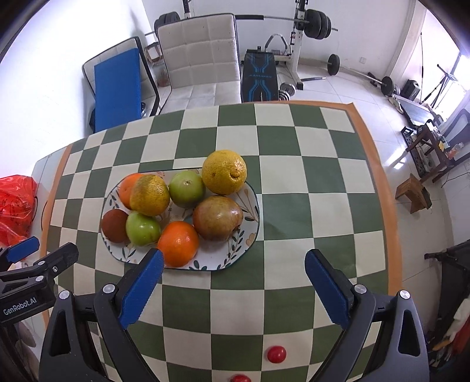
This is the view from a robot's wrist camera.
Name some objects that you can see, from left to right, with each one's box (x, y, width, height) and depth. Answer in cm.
1. white chair: [82, 36, 78, 81]; 85.0 cm
2. blue board: [94, 48, 47, 84]; 65.3 cm
3. oval floral plate: [100, 168, 160, 103]; 24.9 cm
4. brown round fruit: [101, 209, 27, 34]; 22.9 cm
5. orange fruit: [118, 173, 25, 37]; 24.7 cm
6. green apple: [126, 211, 35, 35]; 22.4 cm
7. yellow citrus fruit: [130, 174, 40, 43]; 20.7 cm
8. orange fruit: [157, 221, 42, 46]; 20.5 cm
9. green apple: [169, 170, 37, 38]; 23.4 cm
10. brown round fruit: [193, 195, 50, 46]; 21.2 cm
11. yellow citrus fruit: [202, 150, 45, 45]; 21.7 cm

